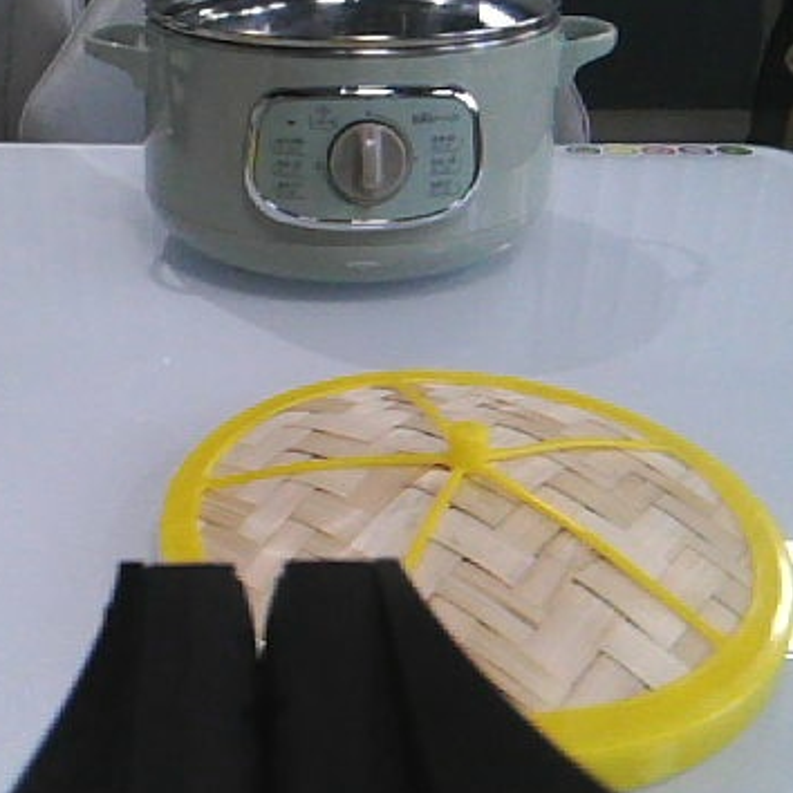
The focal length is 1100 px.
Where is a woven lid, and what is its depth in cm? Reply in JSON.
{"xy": [605, 572], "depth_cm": 35.2}
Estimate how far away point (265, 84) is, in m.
0.56
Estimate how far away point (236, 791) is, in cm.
8.1
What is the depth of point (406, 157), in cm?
55.8
